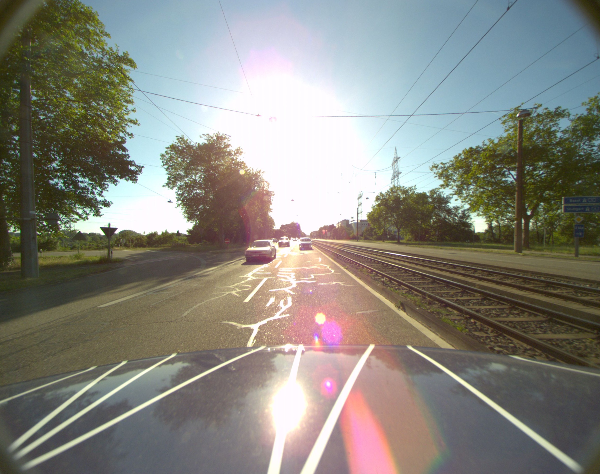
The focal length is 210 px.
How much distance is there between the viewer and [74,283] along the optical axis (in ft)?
30.7

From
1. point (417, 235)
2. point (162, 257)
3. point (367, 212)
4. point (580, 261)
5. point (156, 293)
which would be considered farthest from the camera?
point (417, 235)

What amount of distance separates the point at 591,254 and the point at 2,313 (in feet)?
108

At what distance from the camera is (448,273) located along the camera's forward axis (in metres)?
8.78

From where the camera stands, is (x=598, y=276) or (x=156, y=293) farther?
(x=598, y=276)

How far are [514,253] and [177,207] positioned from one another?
141 ft

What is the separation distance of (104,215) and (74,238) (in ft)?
29.2

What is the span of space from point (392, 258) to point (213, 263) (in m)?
13.2

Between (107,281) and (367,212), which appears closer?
(107,281)

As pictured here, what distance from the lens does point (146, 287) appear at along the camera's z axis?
25.8 ft

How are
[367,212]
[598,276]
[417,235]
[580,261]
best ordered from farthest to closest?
[417,235], [367,212], [580,261], [598,276]

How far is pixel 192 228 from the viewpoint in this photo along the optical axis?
241 ft

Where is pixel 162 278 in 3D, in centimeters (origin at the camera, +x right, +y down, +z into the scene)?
(-643, 179, 973)

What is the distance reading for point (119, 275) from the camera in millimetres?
11317

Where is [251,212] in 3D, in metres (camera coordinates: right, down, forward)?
(-10.17, -5.37, 42.80)

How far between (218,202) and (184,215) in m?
11.6

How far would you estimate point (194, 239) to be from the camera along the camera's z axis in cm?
7114

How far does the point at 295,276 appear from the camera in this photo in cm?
902

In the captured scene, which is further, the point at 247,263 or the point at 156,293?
the point at 247,263

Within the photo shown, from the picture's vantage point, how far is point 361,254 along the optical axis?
720 inches

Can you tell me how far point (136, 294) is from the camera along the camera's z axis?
22.3 feet

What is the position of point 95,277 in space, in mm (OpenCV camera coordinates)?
(-10670, 1991, 10926)

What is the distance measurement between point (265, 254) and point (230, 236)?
174 feet
